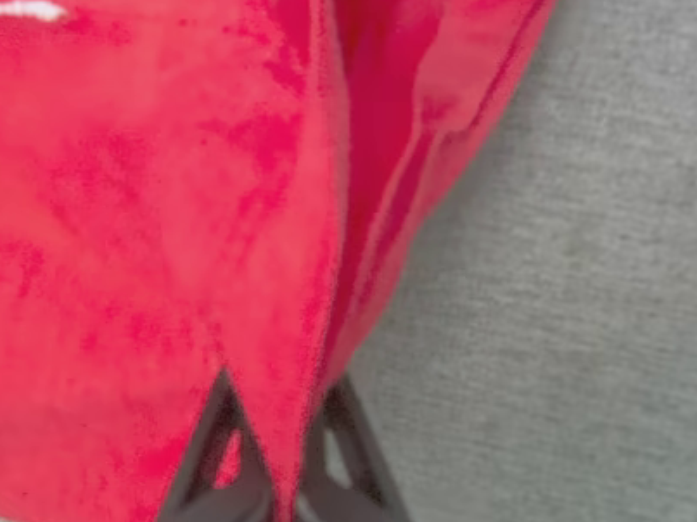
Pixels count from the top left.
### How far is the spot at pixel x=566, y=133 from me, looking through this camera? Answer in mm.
165 millimeters, roughly.

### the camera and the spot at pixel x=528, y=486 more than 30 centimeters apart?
No

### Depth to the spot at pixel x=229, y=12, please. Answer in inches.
I'd say 6.4 inches.

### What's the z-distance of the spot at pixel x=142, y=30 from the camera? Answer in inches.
Close to 6.5 inches.

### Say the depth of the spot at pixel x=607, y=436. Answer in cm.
Its depth is about 15.6 centimeters.

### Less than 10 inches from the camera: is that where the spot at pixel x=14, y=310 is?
Yes

